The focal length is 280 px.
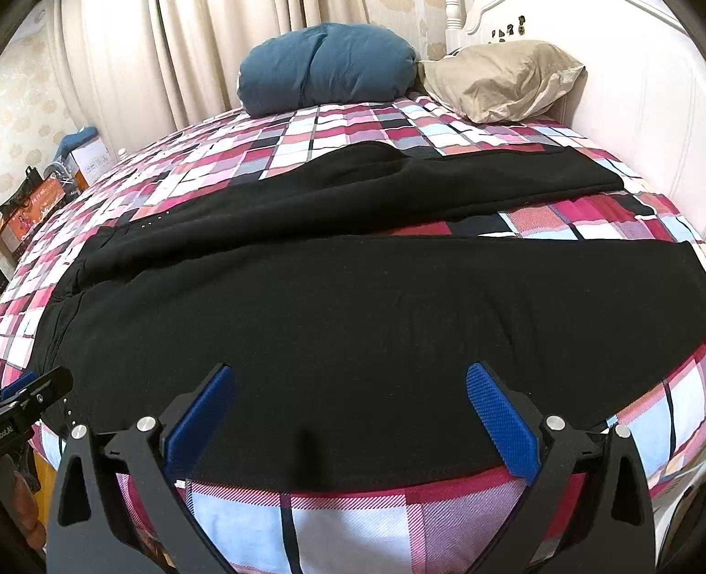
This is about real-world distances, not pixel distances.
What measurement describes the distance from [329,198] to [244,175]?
9.82 inches

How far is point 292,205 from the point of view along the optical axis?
237mm

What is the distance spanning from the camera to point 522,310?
0.16 m

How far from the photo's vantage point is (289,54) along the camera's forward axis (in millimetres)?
571

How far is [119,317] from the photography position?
0.20m

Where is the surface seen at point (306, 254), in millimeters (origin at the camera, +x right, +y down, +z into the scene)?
(-37, -26, 223)

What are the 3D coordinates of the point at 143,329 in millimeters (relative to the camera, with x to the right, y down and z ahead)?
(-182, 37, 192)

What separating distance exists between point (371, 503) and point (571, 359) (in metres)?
0.14

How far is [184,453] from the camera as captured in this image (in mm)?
62

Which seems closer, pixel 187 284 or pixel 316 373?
pixel 316 373

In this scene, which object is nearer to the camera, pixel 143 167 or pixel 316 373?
pixel 316 373

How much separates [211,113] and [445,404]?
175.5 centimetres

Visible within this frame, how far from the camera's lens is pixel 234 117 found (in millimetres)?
870

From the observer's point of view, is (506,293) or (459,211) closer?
(506,293)

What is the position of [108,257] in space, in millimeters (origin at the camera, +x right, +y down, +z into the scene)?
(-286, -34, 234)

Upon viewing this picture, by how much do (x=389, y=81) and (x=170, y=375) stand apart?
2.586 ft

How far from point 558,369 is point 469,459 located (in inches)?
3.07

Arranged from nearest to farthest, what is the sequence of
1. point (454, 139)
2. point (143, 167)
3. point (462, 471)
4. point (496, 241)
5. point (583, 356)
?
point (462, 471) < point (583, 356) < point (496, 241) < point (454, 139) < point (143, 167)

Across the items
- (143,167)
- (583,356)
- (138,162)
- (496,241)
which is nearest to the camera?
(583,356)

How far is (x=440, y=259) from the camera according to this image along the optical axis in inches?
8.02

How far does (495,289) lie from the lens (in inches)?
7.03

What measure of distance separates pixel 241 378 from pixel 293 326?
49mm

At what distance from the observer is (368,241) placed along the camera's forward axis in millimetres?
226
